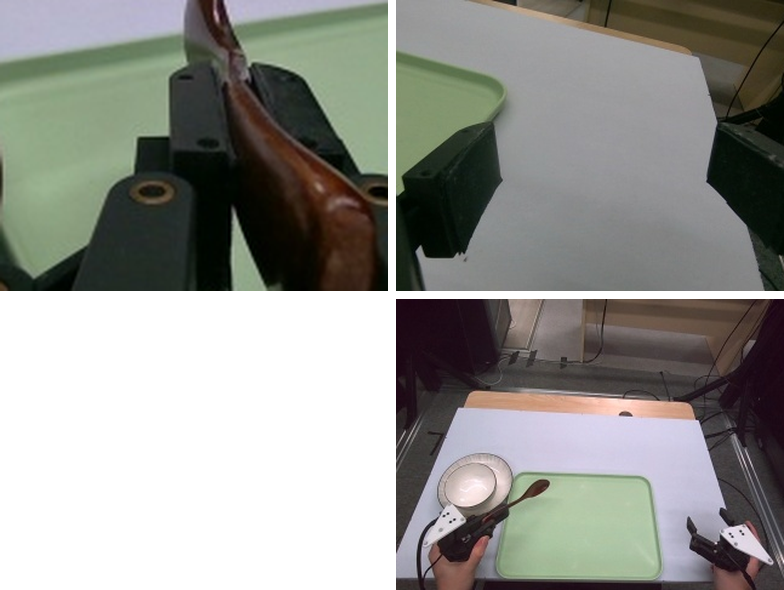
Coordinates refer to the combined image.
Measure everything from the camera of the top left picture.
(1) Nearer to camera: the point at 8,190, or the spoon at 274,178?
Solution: the spoon at 274,178
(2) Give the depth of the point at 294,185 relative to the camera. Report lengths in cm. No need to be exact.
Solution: about 7 centimetres
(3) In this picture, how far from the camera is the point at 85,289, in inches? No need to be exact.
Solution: about 2 inches
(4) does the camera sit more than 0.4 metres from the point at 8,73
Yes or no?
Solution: no
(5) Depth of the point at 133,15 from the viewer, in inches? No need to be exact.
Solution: about 13 inches
